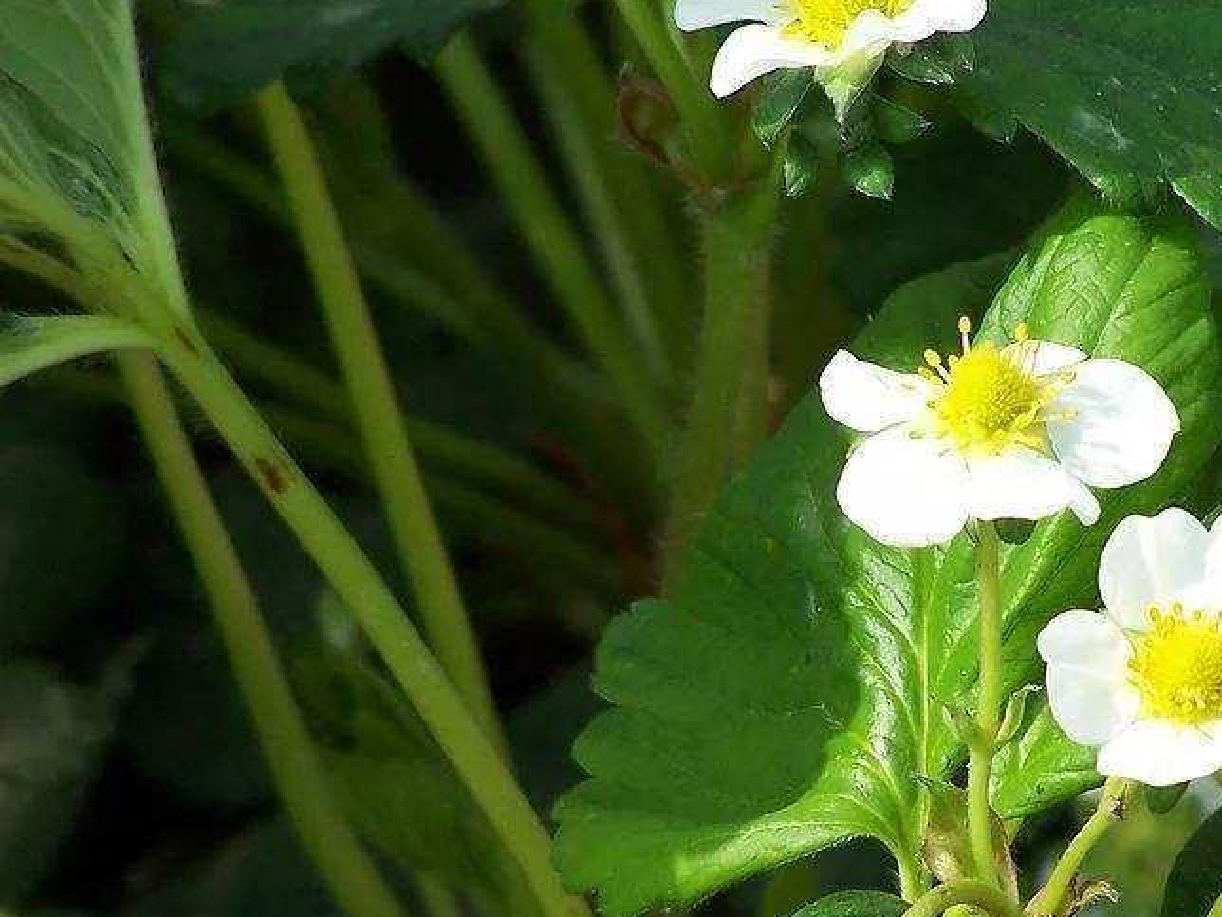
Of the green stem near (314, 779) and the white strawberry flower near (989, 437), which is a longer way from the camera?

the green stem

Give the depth of the surface at (685, 663) relative to the camera.

28.1 centimetres

What is the distance between the camera and the small green leaflet near (862, 616)?

27.9 centimetres

is the surface at (752, 183) further away than 12 centimetres from cam
(Y/N)

Y

Estimate the distance from the camera to the surface at (813, 678).

27.8 centimetres

Give me the depth of the surface at (759, 771).

27.7 centimetres

How far does the surface at (759, 771) sit from the small green leaflet near (862, 616)?

1.6 centimetres

